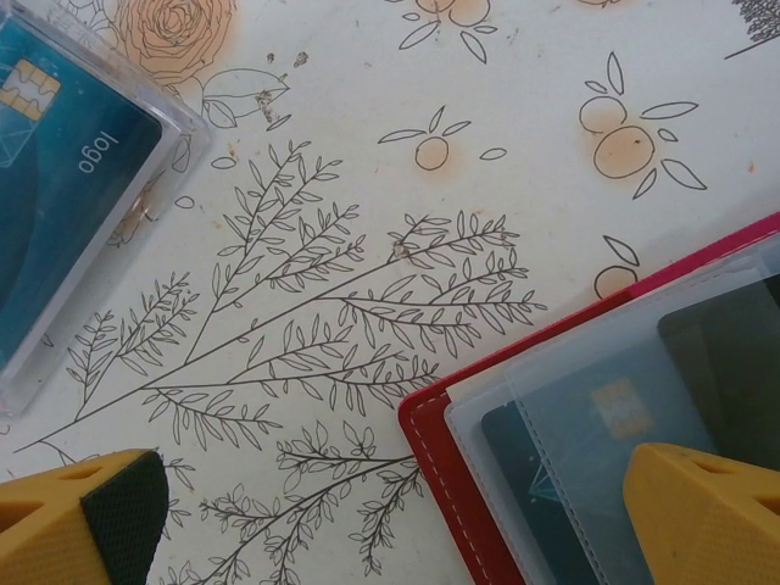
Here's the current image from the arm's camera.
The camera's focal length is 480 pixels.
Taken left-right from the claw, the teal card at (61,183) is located 0.084 m to the left.
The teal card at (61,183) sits 0.120 m from the camera.
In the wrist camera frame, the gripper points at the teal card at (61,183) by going up.
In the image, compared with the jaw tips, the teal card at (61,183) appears higher.
